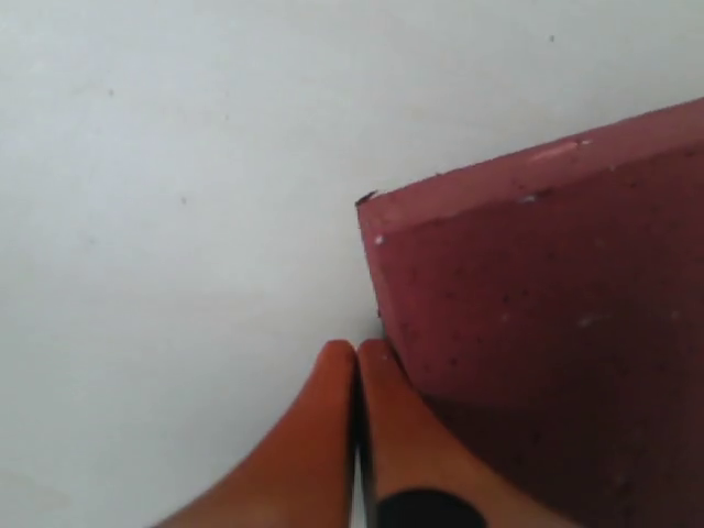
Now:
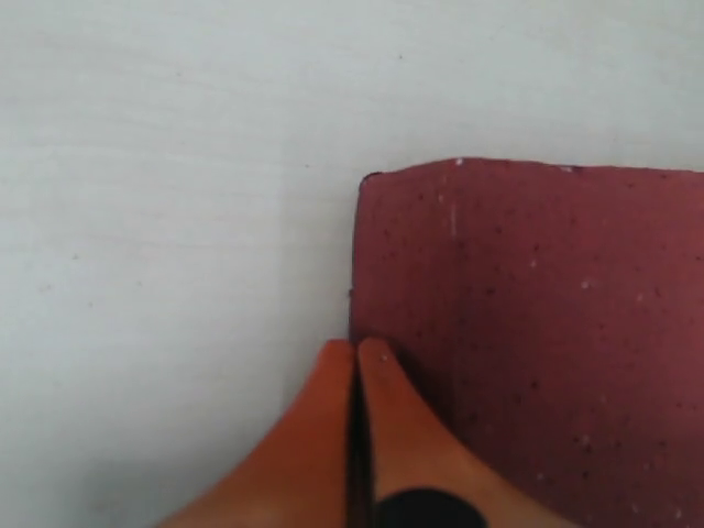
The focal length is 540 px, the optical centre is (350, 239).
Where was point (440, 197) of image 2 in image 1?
moved
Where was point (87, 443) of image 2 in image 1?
[578, 59]
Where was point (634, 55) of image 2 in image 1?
out of view
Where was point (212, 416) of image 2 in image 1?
[680, 70]
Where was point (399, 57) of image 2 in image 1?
out of view
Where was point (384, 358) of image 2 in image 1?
on the gripper
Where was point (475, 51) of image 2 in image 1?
out of view
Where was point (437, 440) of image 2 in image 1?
on the gripper
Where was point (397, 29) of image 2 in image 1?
out of view
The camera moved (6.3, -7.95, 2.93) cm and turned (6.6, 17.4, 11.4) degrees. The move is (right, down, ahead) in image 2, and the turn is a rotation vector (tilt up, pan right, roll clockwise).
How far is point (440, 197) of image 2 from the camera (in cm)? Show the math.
In image 1: it moved, so can't triangulate
Depth ≈ 10.6 cm
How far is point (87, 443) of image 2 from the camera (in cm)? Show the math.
In image 1: (578, 59)
Lens distortion: small
Without the rotation = (578, 59) rotated by (-6.6, -17.4, -11.4) degrees = (369, 113)
Disparity in y = 113 − 443 = -330 px
Pixels from centre = 113 − 239 = -126 px
Depth = (focal length × move down − pixels from centre × move ahead) ÷ disparity = (540 × (-7.95) − (-126) × 2.93) ÷ (-330) = (-4293 − (-369.18)) ÷ (-330) = -3923.82 ÷ (-330) = 11.9 cm
